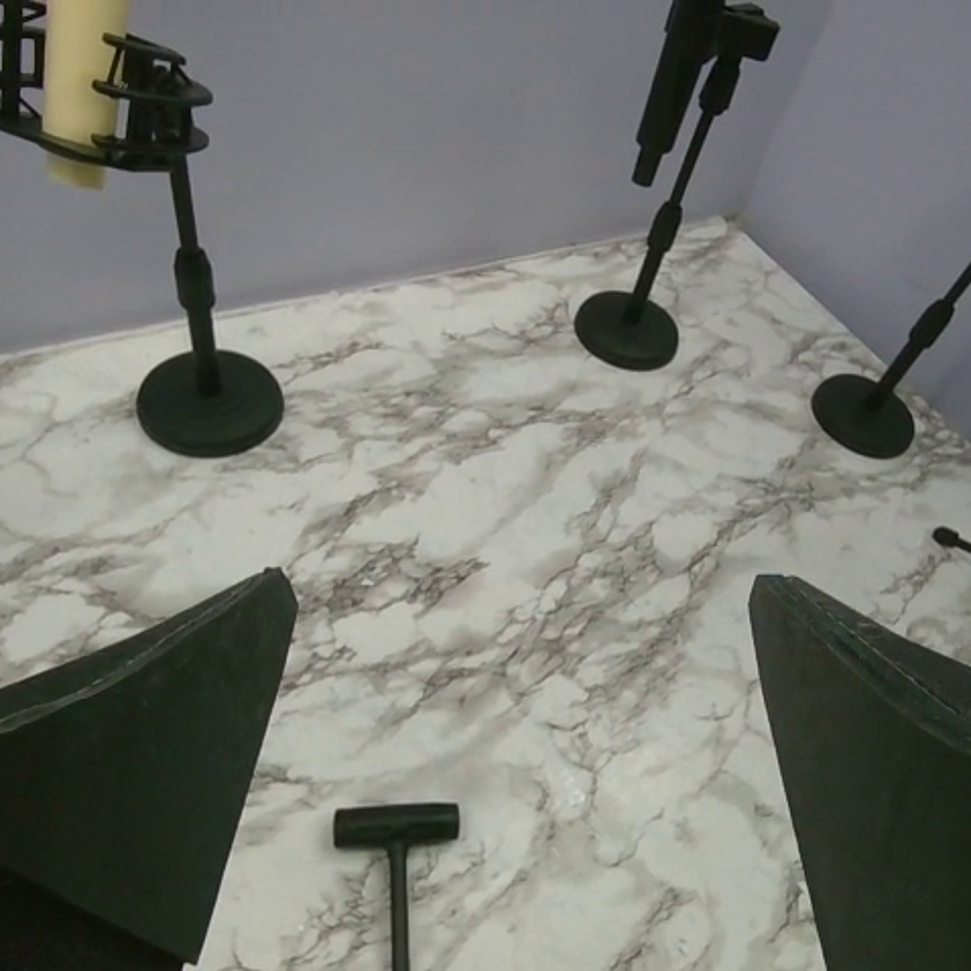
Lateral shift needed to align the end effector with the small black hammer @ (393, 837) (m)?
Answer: Estimate: 0.090 m to the left.
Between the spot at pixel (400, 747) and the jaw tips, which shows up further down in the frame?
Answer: The spot at pixel (400, 747) is further down in the frame.
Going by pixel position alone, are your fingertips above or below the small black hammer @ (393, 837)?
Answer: In the photo, the fingertips are above the small black hammer @ (393, 837).
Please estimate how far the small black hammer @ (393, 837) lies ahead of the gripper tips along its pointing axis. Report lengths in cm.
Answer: Approx. 6.1 cm.
